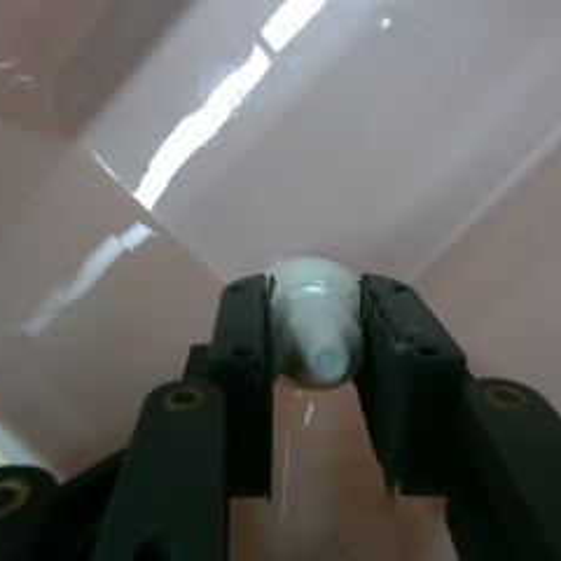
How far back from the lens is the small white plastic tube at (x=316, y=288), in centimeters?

10.6

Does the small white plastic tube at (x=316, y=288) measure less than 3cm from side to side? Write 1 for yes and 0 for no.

1

